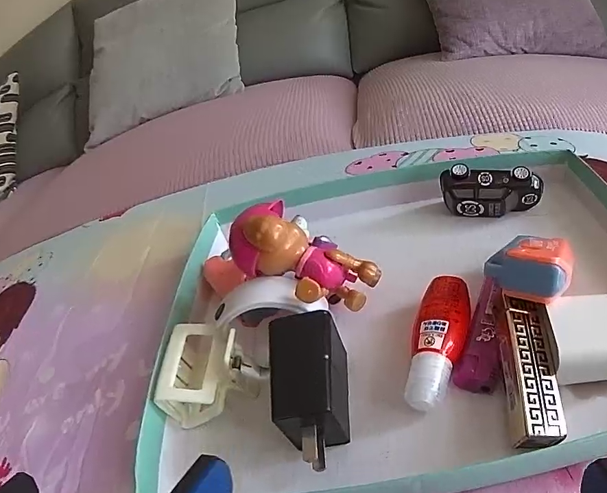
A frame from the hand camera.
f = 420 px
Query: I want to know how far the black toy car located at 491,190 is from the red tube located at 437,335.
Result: ~13.1 cm
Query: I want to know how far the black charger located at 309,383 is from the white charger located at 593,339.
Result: ~12.7 cm
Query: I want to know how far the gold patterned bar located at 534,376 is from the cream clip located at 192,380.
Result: ~16.7 cm
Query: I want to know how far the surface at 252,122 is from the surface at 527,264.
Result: ~55.4 cm
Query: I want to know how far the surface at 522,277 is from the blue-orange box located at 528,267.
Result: ~0.6 cm
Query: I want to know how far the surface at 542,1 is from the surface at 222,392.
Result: ~94.1 cm
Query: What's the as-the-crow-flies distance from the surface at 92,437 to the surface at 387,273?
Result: ~21.9 cm
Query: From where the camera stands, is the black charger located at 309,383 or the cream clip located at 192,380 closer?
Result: the black charger
